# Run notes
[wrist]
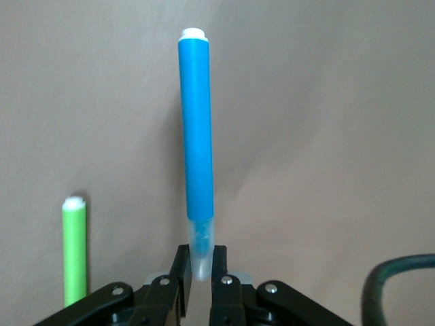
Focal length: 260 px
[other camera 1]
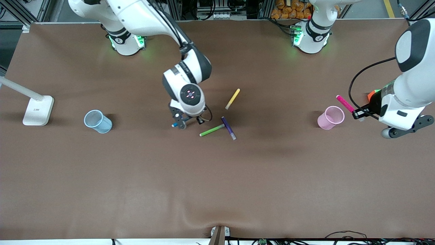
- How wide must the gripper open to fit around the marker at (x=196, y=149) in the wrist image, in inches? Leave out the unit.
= 0.5
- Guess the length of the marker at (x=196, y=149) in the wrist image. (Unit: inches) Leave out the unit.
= 5.1
